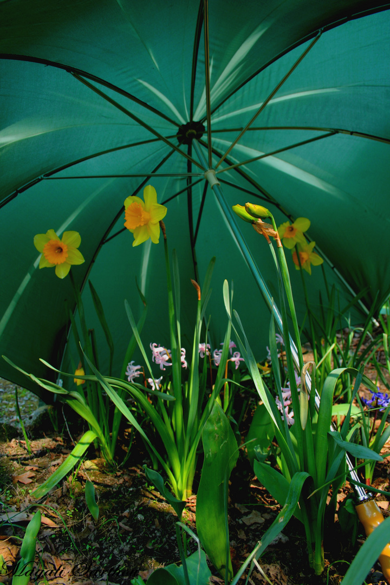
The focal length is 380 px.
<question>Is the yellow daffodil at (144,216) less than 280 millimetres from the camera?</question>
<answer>Nope.</answer>
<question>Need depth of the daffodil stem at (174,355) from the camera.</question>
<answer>476 millimetres.</answer>
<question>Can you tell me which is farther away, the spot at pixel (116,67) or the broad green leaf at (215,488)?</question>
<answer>The spot at pixel (116,67).</answer>
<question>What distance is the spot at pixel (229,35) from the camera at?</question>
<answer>460 millimetres.</answer>
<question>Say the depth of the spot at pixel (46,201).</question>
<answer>562 millimetres.</answer>
